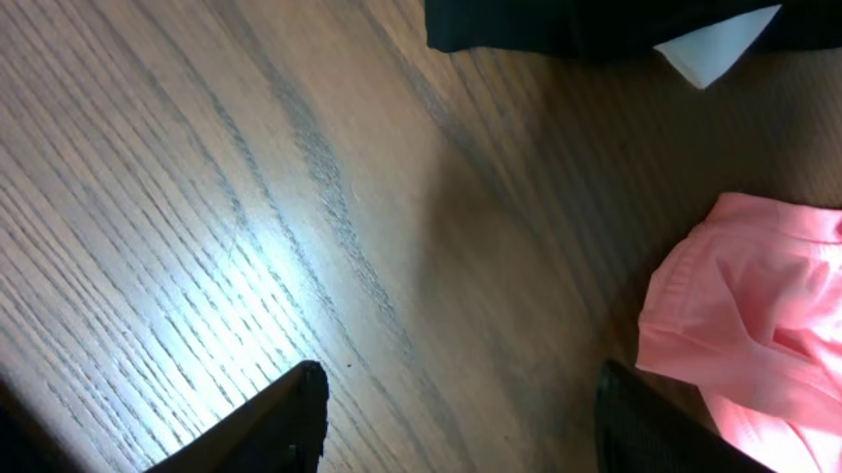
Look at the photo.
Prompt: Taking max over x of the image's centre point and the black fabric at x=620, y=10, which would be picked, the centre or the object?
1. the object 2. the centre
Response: 1

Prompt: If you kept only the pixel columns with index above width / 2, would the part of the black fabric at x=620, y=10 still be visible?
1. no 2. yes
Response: 2

